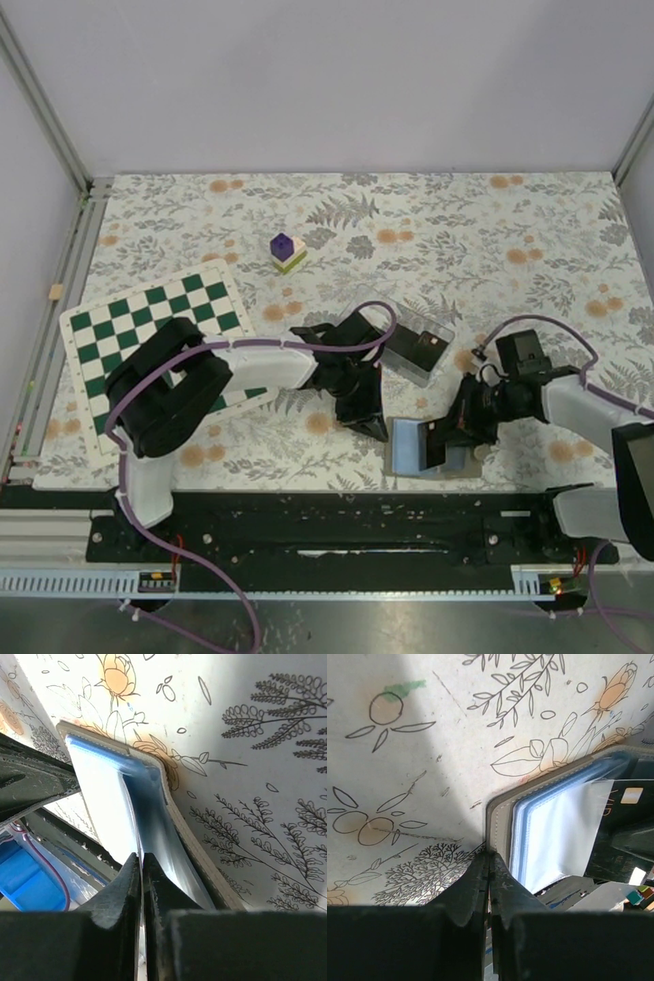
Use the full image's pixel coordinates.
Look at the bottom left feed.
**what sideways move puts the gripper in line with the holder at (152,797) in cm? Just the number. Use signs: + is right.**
0.5

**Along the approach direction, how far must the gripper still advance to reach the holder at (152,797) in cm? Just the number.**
1.2

